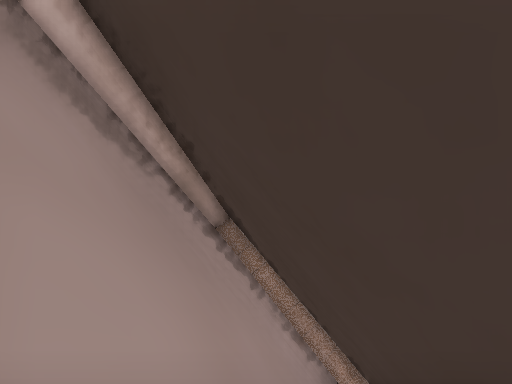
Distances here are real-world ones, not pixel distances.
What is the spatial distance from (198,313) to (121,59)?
846 mm

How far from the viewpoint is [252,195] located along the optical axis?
0.527 m

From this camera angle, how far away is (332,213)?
0.243m

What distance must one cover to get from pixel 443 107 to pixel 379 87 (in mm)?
23

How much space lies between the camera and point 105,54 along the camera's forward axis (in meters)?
0.861

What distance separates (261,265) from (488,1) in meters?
1.773

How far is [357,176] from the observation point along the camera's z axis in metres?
0.167

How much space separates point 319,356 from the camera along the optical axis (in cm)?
156.4

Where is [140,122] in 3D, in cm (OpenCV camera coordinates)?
(-36.4, -21.9, 107.7)

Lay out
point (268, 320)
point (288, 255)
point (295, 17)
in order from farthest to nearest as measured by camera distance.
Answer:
1. point (288, 255)
2. point (268, 320)
3. point (295, 17)

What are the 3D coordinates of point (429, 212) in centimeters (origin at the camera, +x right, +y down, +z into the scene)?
(6.8, 0.8, 13.5)

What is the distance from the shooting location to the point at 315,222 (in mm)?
304

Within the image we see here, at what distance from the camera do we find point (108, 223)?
0.441ft

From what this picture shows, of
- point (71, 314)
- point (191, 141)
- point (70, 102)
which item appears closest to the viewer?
point (71, 314)

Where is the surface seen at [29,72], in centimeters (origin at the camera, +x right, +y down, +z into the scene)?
(-14.6, -7.7, 22.0)

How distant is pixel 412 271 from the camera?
19.1cm

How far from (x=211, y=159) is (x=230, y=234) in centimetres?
125.9

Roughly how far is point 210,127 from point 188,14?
217mm

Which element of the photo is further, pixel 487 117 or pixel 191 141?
pixel 191 141

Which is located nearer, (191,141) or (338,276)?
(338,276)

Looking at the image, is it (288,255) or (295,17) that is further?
(288,255)

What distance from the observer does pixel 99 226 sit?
0.122 meters

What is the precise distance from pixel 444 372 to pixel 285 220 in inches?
8.67
